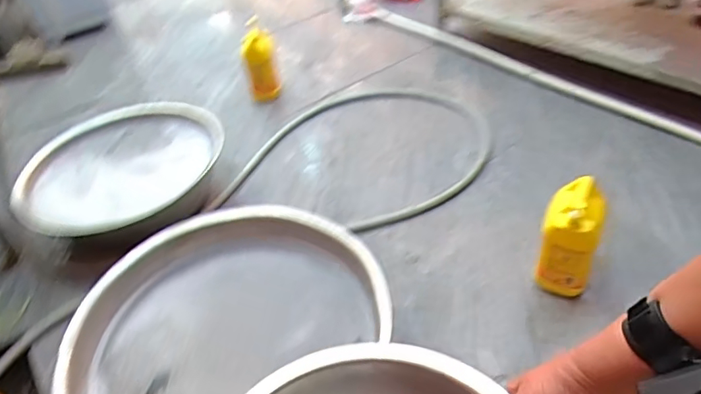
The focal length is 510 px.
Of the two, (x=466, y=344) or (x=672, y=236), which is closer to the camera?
(x=466, y=344)

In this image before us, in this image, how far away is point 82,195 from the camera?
61.71 inches

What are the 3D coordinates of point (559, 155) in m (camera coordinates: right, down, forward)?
(0.724, -0.144, 1.767)

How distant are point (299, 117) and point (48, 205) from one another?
0.994 metres

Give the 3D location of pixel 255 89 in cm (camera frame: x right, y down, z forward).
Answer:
(-42.1, -47.5, 223.1)

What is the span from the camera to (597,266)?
1.458m

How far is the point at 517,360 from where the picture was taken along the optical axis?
4.116 ft

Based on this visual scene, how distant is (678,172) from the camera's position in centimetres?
163.8

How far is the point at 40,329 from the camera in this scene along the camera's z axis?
4.755 feet

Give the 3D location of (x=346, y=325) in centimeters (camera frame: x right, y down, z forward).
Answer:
(-0.9, 30.4, 120.3)

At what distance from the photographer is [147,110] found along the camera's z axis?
1887mm

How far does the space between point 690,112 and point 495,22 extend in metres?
0.843

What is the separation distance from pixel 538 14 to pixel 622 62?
1.379 ft

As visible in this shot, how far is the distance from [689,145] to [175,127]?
177.2cm

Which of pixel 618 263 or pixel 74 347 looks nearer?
pixel 74 347

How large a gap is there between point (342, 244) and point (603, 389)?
956 mm

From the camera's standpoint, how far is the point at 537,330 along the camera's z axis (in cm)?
133.0

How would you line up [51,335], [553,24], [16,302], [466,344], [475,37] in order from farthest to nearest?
[475,37] > [553,24] > [16,302] > [51,335] > [466,344]

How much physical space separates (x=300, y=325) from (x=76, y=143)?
117.8cm

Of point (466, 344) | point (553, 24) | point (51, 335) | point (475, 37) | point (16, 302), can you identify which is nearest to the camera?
point (466, 344)

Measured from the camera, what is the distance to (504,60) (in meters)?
2.189

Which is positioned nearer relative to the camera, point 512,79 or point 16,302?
point 16,302

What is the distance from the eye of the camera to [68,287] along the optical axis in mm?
1684
